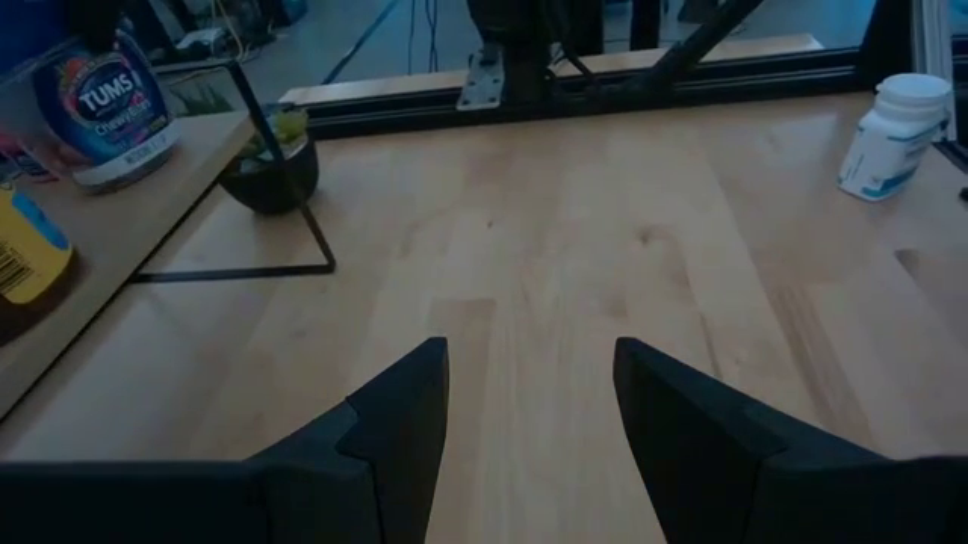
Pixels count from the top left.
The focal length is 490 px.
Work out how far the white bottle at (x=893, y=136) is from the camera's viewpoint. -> 0.347 m
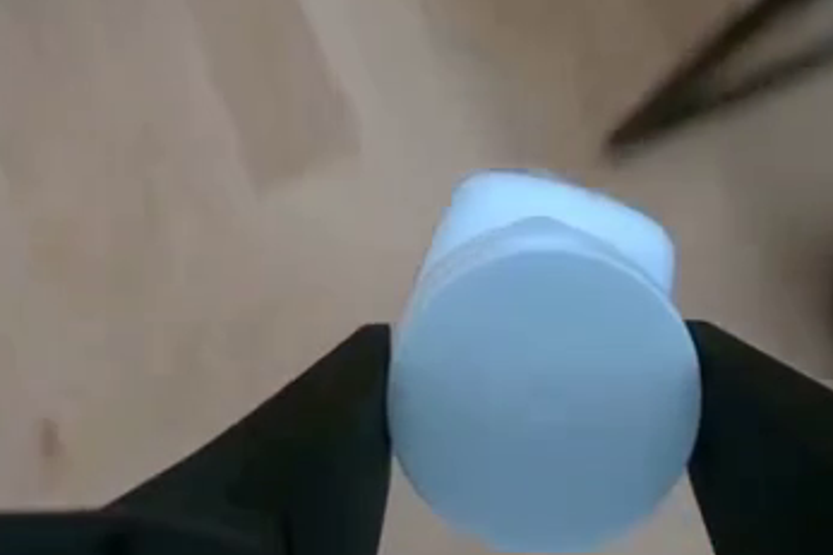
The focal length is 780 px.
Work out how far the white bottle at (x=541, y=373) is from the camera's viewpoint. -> 0.091 m
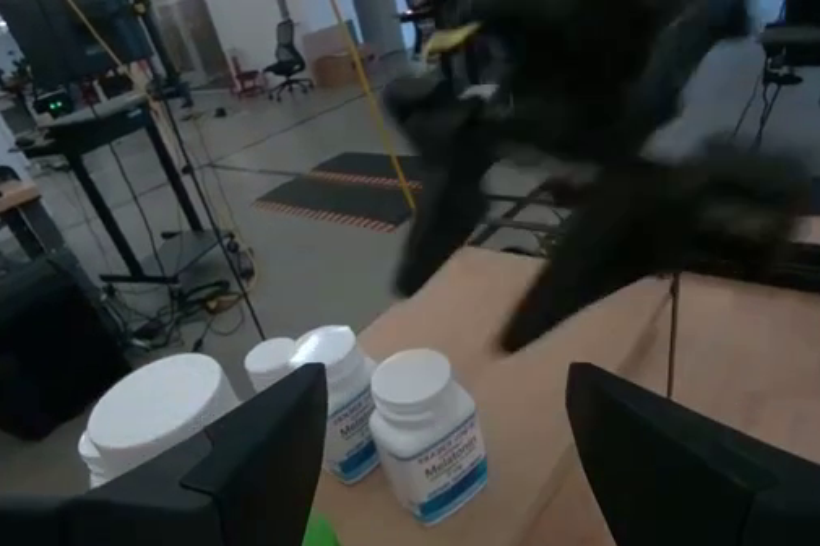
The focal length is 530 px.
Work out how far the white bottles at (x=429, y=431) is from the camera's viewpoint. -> 0.247 m
